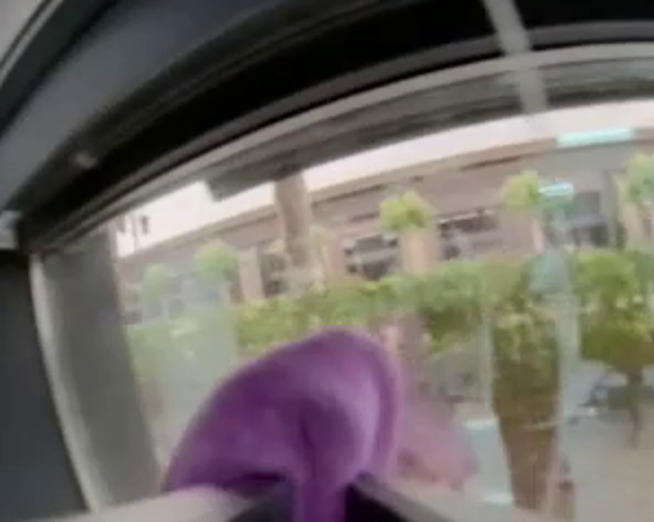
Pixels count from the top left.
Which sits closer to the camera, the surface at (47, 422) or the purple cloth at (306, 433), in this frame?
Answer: the purple cloth at (306, 433)
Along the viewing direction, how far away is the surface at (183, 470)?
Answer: about 8.9 centimetres
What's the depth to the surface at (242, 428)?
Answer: about 9.4 centimetres
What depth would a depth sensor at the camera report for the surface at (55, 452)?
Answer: about 25.5 centimetres
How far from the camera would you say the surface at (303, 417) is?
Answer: about 9.5 centimetres
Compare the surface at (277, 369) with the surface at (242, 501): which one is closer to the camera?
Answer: the surface at (242, 501)
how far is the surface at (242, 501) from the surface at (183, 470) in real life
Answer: about 2.9 centimetres
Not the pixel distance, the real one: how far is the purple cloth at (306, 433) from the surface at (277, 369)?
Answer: about 2.3 centimetres
